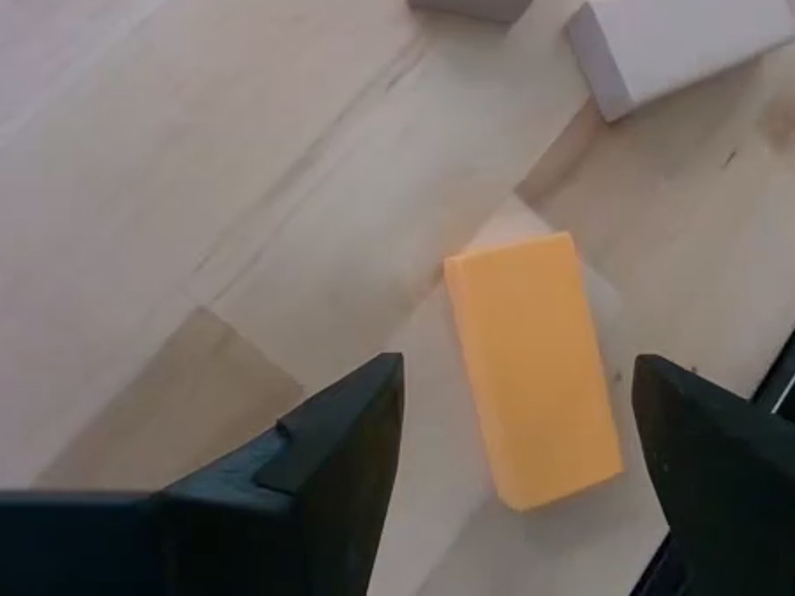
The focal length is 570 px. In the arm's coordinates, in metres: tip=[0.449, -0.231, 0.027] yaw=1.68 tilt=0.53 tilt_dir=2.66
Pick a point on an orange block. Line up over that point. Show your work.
Orange block: pixel (536, 371)
Where the gripper would land: (489, 375)
Offset right in the image: about 0.011 m
Offset up in the image: about 0.001 m
Image right, in the arm's axes = (cos(yaw), sin(yaw)) = (cos(1.68), sin(1.68)) = (-0.109, 0.994)
Image up, in the arm's axes = (-sin(yaw), cos(yaw)) = (-0.994, -0.109)
Move = offset right * image right + offset up * image up = 0.011 * (-0.109, 0.994) + 0.001 * (-0.994, -0.109) = (-0.002, 0.011) m
New position = tip + move = (0.449, -0.231) + (-0.002, 0.011) = (0.447, -0.220) m
Length of the move = sqrt((-0.002)^2 + 0.011^2) = 0.011 m
Already lined up (within 0.02 m)? 0.011 < 0.02, so yes
